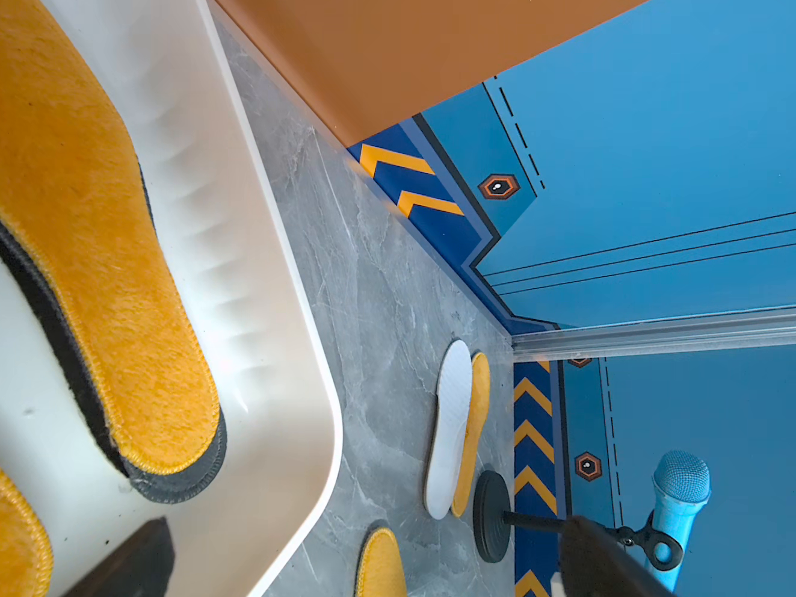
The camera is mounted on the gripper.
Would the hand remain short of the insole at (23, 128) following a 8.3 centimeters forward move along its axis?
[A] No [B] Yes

B

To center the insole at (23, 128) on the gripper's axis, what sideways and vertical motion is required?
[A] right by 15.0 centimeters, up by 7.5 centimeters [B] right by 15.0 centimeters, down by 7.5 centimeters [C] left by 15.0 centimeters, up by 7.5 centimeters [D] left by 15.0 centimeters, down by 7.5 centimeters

C

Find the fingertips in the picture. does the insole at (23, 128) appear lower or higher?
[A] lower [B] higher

B

